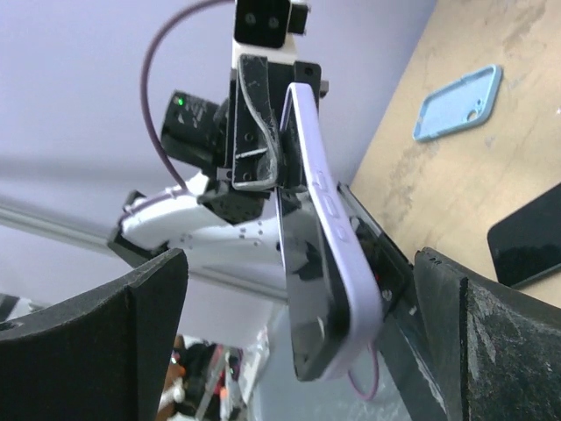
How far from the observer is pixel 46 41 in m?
0.68

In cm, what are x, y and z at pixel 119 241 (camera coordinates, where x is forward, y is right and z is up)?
(53.9, -22.1, -4.3)

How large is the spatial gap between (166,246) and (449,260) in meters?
0.49

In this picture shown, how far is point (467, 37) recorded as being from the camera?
0.54 metres

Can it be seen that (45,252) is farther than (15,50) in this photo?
Yes

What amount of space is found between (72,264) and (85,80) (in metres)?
0.50

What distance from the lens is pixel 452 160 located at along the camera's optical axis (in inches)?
18.90

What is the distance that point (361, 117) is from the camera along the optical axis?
770 millimetres

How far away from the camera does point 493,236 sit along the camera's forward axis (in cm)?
36.0

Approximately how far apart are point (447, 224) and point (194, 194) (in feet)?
1.01

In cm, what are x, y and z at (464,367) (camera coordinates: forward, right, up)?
(9.9, 5.0, -4.3)

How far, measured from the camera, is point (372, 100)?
0.76 meters

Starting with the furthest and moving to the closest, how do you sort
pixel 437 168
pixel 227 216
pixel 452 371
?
pixel 437 168 > pixel 227 216 > pixel 452 371

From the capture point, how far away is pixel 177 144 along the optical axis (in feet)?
1.20

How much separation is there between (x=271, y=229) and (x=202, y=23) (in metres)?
0.41

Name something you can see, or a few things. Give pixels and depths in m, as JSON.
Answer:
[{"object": "blue phone case", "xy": [458, 103], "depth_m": 0.503}]

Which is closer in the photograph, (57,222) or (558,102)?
(558,102)

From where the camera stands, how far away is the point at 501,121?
0.42 metres
